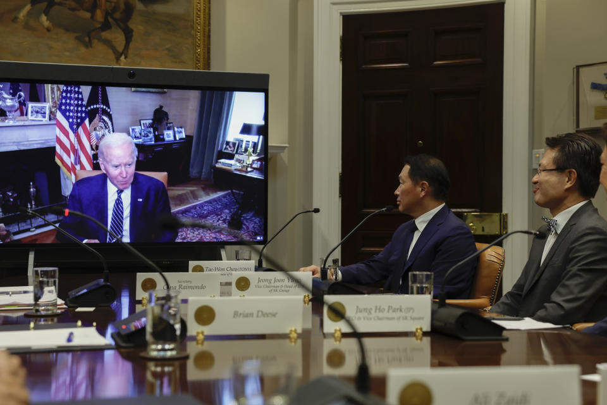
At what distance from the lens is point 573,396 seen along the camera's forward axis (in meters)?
0.94

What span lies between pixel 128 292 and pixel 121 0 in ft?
9.27

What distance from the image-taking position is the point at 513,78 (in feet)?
14.9

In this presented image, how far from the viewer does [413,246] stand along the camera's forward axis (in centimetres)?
337

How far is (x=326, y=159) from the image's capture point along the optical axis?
16.1 ft

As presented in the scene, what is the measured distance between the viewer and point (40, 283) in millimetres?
2188

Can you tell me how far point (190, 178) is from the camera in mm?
4332

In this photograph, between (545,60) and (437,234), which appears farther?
(545,60)

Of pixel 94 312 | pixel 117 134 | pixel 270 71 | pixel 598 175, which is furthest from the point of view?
pixel 270 71

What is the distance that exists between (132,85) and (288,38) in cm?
132

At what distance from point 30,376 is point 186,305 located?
1.03 m

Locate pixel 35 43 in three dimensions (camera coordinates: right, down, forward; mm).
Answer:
(-1905, -1131, 4680)

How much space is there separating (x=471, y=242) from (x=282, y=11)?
260 centimetres

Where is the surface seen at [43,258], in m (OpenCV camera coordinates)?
(-1.63, 0.35, 4.14)

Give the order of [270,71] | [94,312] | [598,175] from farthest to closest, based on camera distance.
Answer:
[270,71] → [598,175] → [94,312]

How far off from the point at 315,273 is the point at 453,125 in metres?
2.14

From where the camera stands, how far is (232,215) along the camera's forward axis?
14.4 ft

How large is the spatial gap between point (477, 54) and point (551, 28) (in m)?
0.55

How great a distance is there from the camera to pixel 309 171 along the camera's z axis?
5.05m

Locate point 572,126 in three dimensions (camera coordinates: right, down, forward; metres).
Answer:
(1.71, -0.48, 4.19)

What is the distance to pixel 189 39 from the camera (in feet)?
16.1

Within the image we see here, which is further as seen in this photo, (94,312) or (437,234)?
(437,234)

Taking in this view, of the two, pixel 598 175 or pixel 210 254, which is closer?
pixel 598 175
